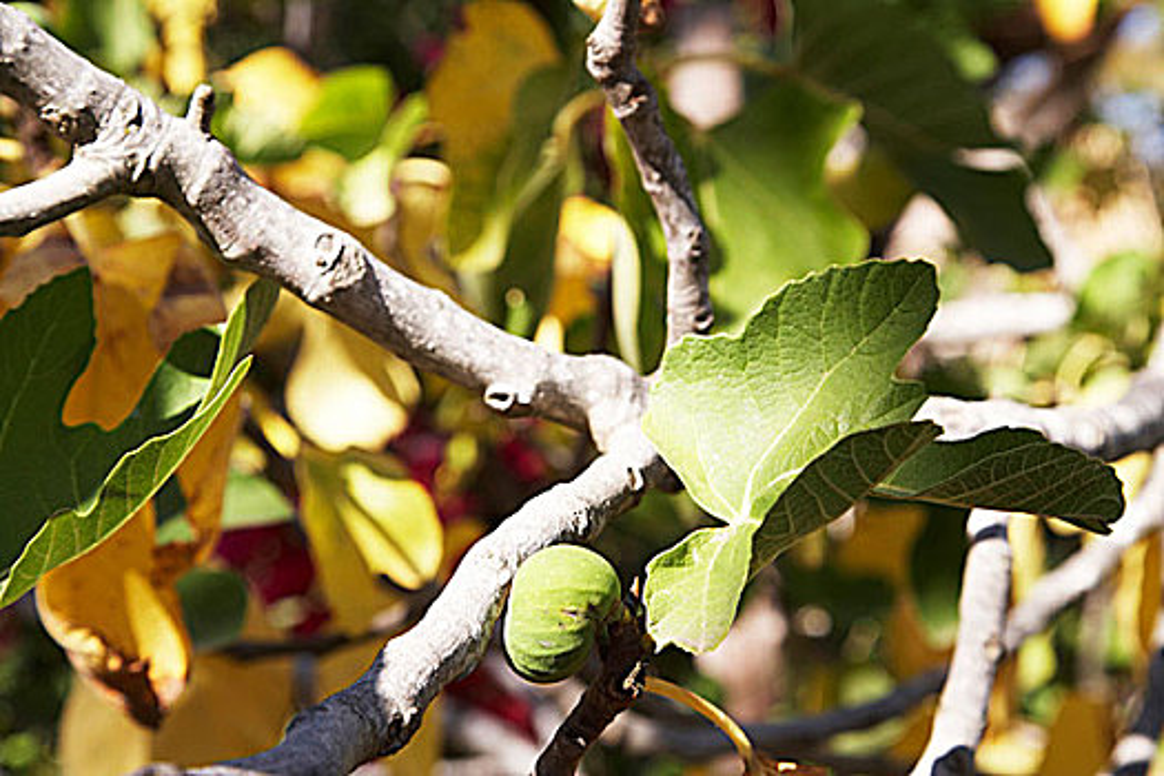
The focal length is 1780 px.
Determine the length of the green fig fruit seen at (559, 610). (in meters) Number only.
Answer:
0.034
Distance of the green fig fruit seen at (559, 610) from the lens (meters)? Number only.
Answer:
0.427
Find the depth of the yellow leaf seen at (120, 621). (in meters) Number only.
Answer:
0.579
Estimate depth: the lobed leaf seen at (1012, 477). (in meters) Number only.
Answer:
0.466
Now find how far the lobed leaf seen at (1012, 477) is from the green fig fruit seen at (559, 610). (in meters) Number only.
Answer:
0.128
